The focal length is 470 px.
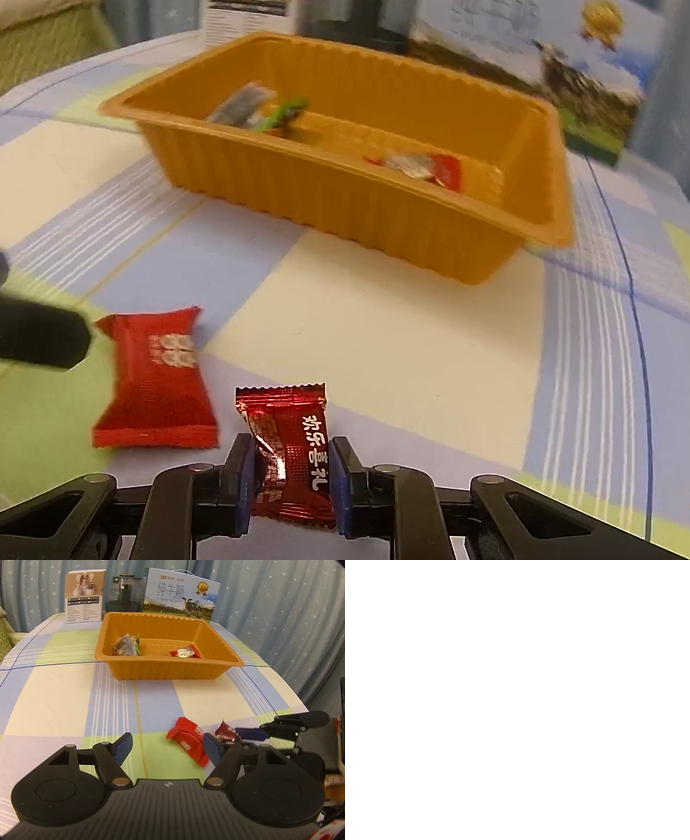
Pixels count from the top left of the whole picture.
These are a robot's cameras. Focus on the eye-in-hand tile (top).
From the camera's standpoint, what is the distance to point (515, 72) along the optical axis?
482 millimetres

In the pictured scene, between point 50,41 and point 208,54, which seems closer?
point 208,54

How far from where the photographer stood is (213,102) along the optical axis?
1.138 ft

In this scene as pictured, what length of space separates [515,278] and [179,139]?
217mm

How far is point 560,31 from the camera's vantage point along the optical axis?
435mm

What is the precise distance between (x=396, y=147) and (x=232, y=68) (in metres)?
0.15

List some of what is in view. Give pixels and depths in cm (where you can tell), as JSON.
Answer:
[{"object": "dark red candy", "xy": [289, 454], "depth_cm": 13.9}, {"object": "orange tray", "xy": [355, 207], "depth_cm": 25.3}, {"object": "bright red snack packet", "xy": [156, 385], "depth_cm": 16.5}, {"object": "red-silver candy", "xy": [418, 165]}, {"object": "grey-green snack pack", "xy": [258, 109]}]

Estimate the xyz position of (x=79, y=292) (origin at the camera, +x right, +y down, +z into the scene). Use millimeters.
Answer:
(-134, 4, 214)

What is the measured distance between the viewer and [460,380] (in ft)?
0.69

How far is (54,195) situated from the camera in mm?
278

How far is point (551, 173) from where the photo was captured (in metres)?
0.25

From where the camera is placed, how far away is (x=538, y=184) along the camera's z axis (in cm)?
27.0

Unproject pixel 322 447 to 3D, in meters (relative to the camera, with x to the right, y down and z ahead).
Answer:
(-0.006, 0.052, 0.141)

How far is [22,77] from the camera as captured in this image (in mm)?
920

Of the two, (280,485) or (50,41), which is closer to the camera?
(280,485)

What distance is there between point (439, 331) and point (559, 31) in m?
0.41

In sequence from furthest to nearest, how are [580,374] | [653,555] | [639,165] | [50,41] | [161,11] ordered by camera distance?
1. [161,11]
2. [50,41]
3. [639,165]
4. [580,374]
5. [653,555]

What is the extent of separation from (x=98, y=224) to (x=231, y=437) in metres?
0.17
